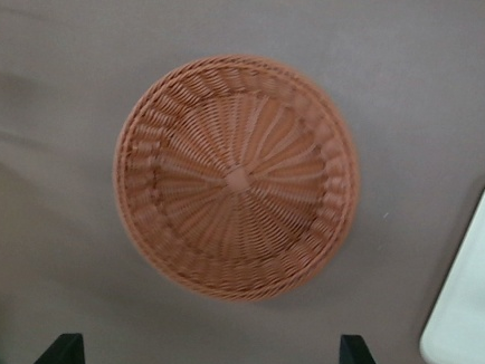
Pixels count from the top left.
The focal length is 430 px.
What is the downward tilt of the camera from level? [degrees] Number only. 78
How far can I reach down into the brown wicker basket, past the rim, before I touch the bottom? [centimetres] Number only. 4.5
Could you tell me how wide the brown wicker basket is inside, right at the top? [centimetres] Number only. 27.7
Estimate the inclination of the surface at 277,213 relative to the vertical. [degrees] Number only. 88
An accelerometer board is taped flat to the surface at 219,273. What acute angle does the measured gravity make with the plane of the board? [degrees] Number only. 35
